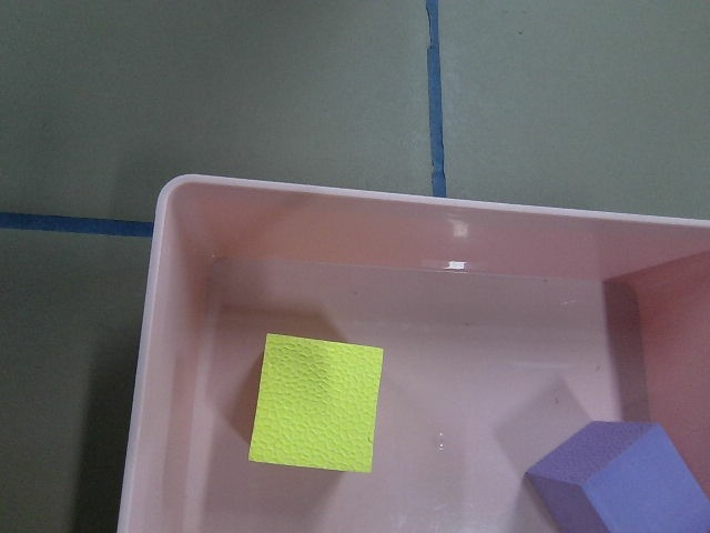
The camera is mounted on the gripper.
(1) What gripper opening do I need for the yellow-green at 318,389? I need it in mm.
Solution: Roughly 59 millimetres.
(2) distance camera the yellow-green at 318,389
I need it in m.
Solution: Estimated at 0.260 metres.
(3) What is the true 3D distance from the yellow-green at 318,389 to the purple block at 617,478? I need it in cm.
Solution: It's about 16.9 centimetres.
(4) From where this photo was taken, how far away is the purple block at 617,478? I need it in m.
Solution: 0.277 metres from the camera.
